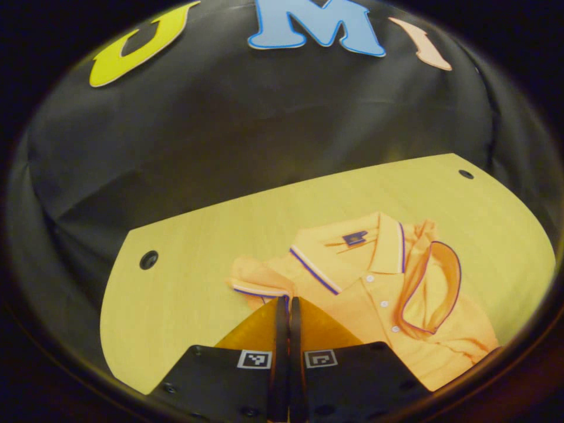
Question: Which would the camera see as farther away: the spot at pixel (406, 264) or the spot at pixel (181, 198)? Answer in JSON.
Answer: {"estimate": "spot at pixel (181, 198)"}

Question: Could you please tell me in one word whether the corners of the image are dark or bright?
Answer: Dark

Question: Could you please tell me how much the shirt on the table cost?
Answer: Can't tell from the photo

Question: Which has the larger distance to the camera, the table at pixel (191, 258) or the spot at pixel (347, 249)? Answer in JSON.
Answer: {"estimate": "table"}

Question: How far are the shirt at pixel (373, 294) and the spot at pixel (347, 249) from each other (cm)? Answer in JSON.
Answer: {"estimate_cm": 9.1}

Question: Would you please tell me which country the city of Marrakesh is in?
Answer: Marrakesh is in Morocco.

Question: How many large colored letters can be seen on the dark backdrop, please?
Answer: Three letters

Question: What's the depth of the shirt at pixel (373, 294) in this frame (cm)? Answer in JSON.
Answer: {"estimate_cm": 19.4}

